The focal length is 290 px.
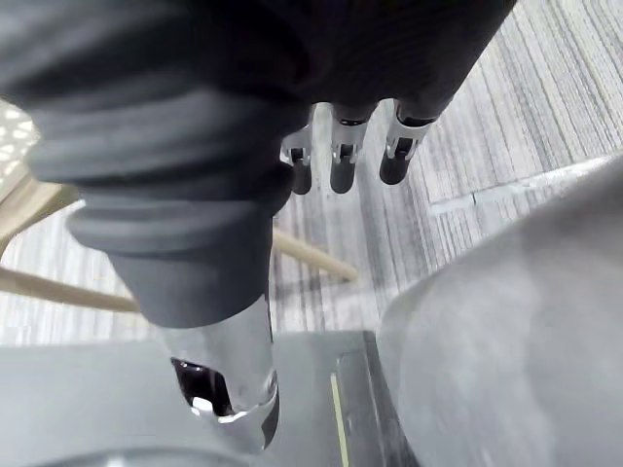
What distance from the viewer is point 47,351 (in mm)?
157

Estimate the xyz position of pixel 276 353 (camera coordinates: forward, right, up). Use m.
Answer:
(0.287, -0.025, -0.105)

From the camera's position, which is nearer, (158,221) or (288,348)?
(158,221)

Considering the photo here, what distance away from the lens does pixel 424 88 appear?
0.092m

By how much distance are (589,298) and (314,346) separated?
26.2 cm

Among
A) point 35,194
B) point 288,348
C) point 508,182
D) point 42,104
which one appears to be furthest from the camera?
point 508,182

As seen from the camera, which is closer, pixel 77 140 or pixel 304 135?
pixel 77 140

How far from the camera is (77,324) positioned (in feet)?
3.131

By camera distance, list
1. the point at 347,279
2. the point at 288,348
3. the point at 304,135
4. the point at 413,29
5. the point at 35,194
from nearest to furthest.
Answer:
the point at 413,29, the point at 304,135, the point at 35,194, the point at 288,348, the point at 347,279

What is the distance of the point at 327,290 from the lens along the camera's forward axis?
1.742ft

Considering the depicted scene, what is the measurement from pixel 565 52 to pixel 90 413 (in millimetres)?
657

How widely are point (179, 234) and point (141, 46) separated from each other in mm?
25

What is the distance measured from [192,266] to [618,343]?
161 millimetres

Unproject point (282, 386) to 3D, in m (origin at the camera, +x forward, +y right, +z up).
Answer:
(0.278, -0.019, -0.133)

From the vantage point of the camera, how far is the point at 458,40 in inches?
2.84

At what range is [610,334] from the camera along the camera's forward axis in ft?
0.383

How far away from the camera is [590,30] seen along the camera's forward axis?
398 millimetres

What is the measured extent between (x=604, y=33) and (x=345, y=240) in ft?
1.528

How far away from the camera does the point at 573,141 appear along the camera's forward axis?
388mm

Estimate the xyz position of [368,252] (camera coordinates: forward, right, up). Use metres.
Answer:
(0.504, 0.112, -0.012)

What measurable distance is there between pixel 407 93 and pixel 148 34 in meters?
0.080

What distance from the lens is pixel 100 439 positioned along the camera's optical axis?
150mm

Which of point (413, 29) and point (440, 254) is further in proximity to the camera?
point (440, 254)
